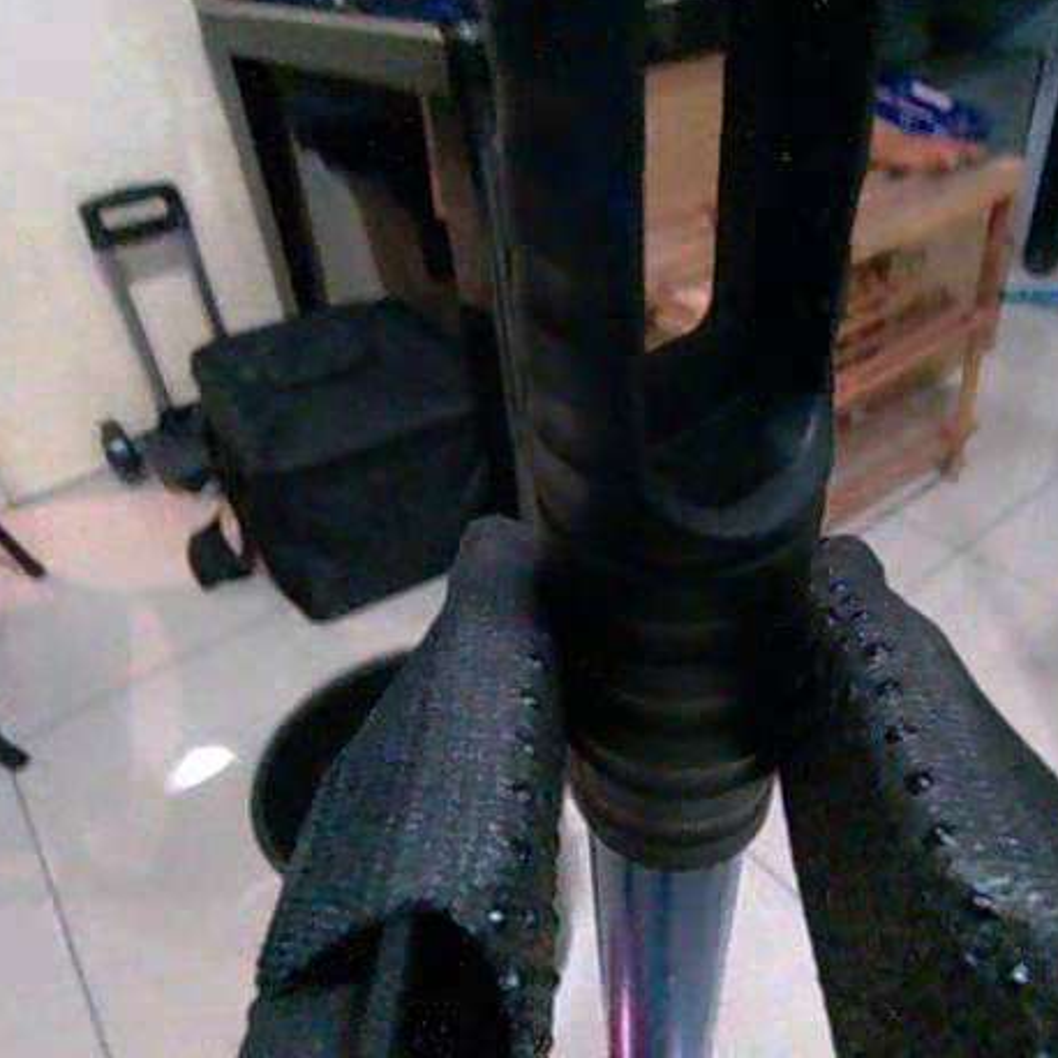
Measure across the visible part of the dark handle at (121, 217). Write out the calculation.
True size ≈ 14.0 cm
Opposite edges: (86, 228), (181, 200)
Size in pixels = √((181 − 86)² + (228 − 200)²) = 99 px
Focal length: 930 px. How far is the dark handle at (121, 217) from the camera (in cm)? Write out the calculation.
Distance = focal length × true size ÷ size in pixels = 930 × 14.0 ÷ 99 = 131.5 cm
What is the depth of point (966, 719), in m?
0.068
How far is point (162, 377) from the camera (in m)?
1.525
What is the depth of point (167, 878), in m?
0.931
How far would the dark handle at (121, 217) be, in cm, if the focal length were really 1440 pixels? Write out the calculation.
Distance = focal length × true size ÷ size in pixels = 1440 × 14.0 ÷ 99 = 203.6 cm
